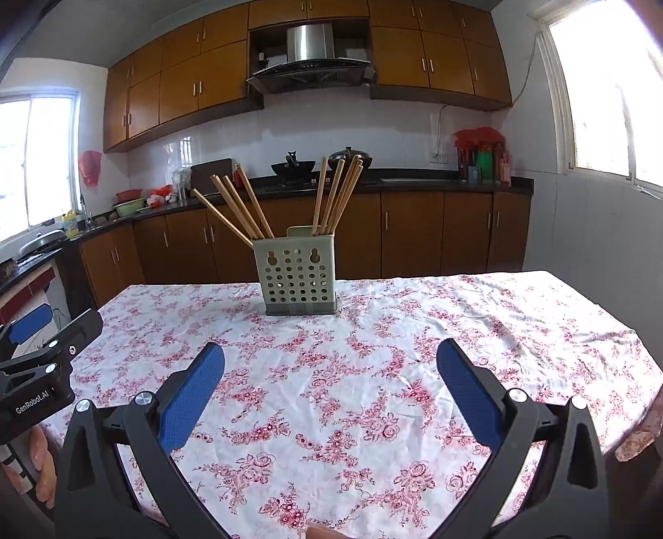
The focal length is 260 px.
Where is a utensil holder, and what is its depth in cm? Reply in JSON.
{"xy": [295, 264], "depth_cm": 40.5}
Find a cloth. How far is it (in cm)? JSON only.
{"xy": [332, 421], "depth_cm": 23.4}
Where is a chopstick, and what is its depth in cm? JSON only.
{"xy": [321, 184], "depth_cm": 32.1}
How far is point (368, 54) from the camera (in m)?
1.429
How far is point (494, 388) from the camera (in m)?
0.068
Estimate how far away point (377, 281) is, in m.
0.542
